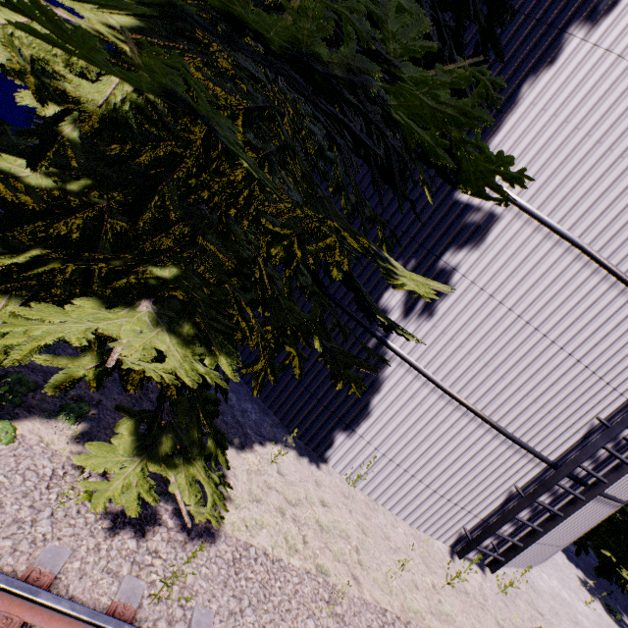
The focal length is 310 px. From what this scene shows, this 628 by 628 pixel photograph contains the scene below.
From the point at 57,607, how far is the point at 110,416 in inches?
93.2

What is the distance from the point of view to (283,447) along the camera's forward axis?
612 cm

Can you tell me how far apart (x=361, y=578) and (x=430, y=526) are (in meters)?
2.46

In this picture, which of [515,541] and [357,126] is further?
[515,541]

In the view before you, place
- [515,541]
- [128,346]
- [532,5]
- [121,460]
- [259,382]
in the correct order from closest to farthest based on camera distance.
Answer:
1. [128,346]
2. [121,460]
3. [259,382]
4. [532,5]
5. [515,541]

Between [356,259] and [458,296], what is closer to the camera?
[458,296]

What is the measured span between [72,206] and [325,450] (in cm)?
583

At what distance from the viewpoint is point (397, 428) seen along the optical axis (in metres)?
6.05

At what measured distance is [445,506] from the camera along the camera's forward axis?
20.9 ft

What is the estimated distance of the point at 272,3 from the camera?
3.57 meters

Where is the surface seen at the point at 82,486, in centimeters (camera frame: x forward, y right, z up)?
(279, -205, -153)

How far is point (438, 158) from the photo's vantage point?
332 cm

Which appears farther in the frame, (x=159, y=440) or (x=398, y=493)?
(x=398, y=493)

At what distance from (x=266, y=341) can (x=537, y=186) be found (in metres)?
4.84

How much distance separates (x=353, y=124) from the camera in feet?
8.45

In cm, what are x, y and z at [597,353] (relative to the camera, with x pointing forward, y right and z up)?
(523, 471, -66)

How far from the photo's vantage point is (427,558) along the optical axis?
6047mm

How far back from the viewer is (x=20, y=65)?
190cm

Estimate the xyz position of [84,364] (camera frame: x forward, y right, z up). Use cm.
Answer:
(347, -254, -56)

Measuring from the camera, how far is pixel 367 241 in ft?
14.3

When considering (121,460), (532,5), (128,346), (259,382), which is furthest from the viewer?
(532,5)

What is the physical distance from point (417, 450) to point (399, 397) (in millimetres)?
1143

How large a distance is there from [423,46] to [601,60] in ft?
14.9
